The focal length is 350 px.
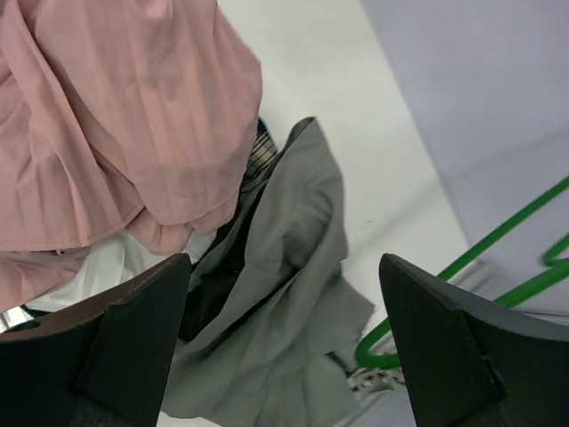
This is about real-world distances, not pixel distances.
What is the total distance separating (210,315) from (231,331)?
4.3cm

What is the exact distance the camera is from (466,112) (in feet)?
1.957

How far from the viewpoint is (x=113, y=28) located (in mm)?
204

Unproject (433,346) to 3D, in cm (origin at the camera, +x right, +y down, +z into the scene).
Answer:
(4.1, 3.6, 9.7)

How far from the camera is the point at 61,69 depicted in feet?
0.721

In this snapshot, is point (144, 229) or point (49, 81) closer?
point (49, 81)

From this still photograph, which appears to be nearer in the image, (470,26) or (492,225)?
(470,26)

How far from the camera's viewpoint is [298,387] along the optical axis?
46.0cm

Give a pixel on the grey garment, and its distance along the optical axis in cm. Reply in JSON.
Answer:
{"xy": [284, 262], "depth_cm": 38.3}

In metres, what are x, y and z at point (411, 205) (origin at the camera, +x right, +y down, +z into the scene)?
(0.231, -0.023, 0.652)

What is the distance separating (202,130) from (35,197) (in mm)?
113

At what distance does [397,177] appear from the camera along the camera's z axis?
649mm

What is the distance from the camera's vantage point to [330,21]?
25.23 inches

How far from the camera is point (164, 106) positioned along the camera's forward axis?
9.21 inches

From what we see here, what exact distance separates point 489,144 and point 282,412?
1.742 feet

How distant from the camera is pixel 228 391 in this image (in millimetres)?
426

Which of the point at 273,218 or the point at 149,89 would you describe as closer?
the point at 149,89

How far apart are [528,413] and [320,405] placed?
17.70 inches
